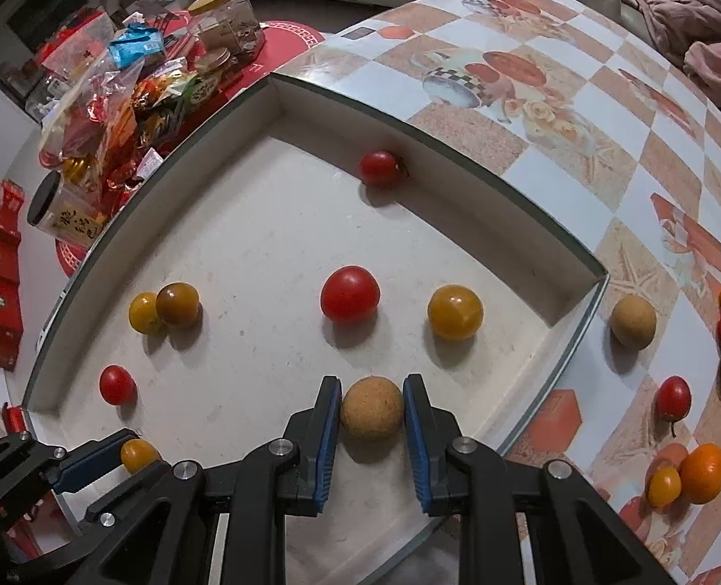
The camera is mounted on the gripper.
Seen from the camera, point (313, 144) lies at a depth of 173 mm.
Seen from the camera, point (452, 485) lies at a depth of 64 mm.
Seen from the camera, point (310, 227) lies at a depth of 156 mm.
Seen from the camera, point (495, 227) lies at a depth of 137 mm.
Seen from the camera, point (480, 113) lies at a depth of 169 mm.
